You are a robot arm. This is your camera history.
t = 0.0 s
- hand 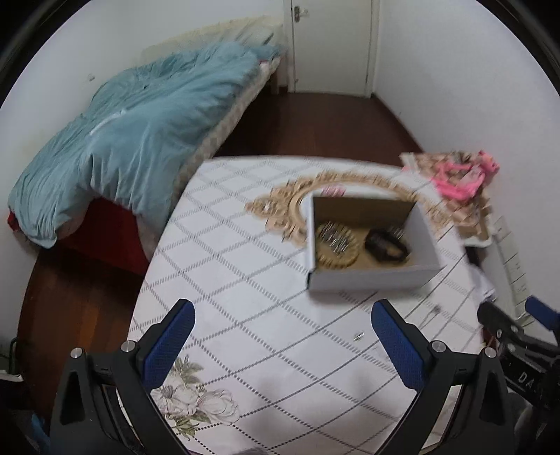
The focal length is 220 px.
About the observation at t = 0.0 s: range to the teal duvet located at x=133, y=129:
33 cm.
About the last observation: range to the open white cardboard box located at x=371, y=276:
24 cm.
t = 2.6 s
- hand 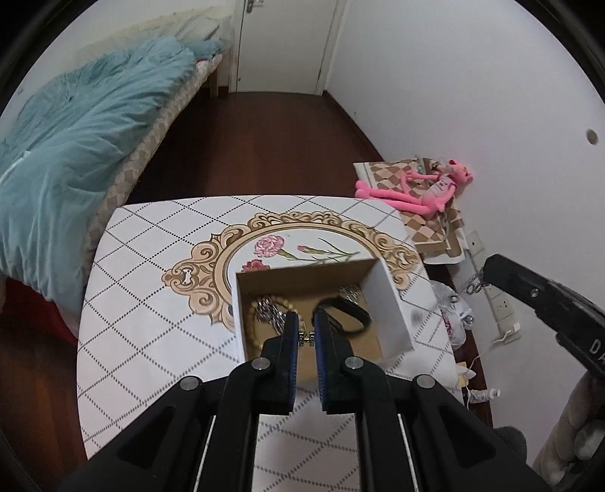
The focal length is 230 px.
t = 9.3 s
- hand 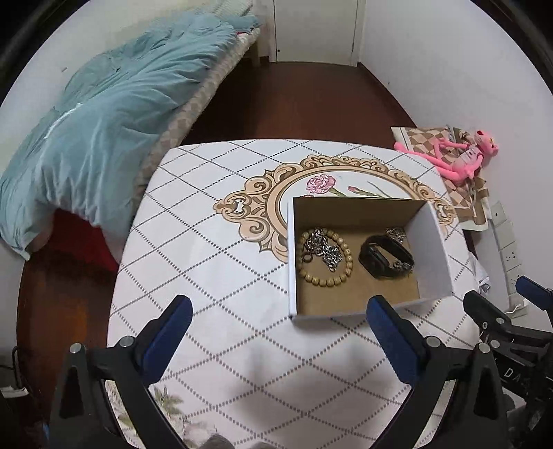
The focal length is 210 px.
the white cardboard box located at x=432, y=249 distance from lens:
21 cm.
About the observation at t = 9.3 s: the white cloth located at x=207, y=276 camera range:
26 cm.
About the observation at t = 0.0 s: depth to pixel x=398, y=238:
31 cm.
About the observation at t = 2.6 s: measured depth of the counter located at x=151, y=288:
27 cm.
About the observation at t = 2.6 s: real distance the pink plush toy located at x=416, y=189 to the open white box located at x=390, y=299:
81 cm.
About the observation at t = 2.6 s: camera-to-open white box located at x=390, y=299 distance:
26 cm.
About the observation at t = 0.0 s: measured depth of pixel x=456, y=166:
70 cm.
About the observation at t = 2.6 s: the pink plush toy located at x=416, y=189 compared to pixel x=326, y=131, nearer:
The pink plush toy located at x=416, y=189.
